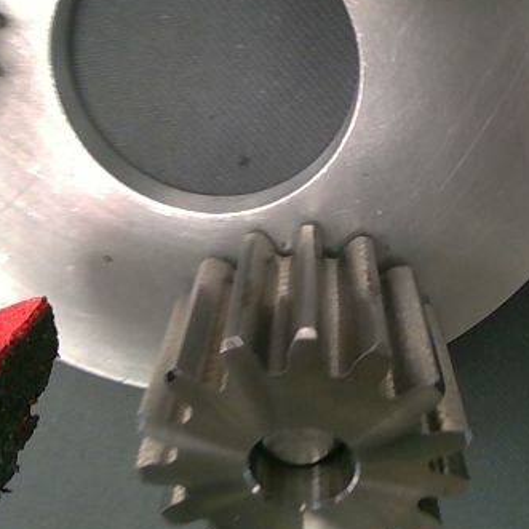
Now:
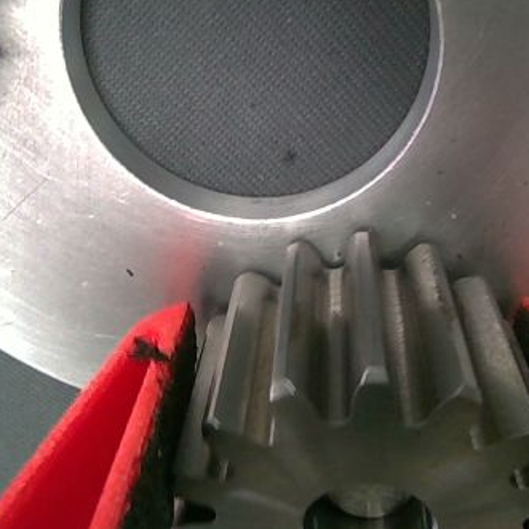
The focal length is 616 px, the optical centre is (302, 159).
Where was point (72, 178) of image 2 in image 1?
[59, 176]
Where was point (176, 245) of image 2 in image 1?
[146, 235]
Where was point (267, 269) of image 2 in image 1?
[227, 255]
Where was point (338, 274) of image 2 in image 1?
[287, 260]
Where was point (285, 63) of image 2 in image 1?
[237, 82]
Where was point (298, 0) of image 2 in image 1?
[246, 30]
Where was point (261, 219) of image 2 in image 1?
[217, 214]
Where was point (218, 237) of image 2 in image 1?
[181, 228]
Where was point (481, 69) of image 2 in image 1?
[396, 88]
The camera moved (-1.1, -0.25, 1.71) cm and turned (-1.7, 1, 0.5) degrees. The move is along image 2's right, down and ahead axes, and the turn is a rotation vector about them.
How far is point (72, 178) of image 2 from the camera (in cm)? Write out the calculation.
Match in image 1: (59, 176)
Lens distortion: small
Corrected for the turn = (59, 176) rotated by (1.7, -1, -0.5) degrees = (47, 160)
Shift in x = 47 - 72 = -25 px
Pixels from centre = 47 - 302 = -255 px
Depth = (focal length × move right - pixels from centre × move ahead) / shift = (616 × (-1.1) - (-255) × 1.71) / (-25) = (-677.6 - (-436.05)) / (-25) = -241.55 / (-25) = 9.7 cm
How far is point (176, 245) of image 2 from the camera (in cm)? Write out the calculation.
Match in image 1: (146, 235)
Lens distortion: small
Corrected for the turn = (146, 235) rotated by (1.7, -1, -0.5) degrees = (136, 218)
Shift in x = 136 - 176 = -40 px
Pixels from centre = 136 - 302 = -166 px
Depth = (focal length × move right - pixels from centre × move ahead) / shift = (616 × (-1.1) - (-166) × 1.71) / (-40) = (-677.6 - (-283.86)) / (-40) = -393.74 / (-40) = 9.8 cm
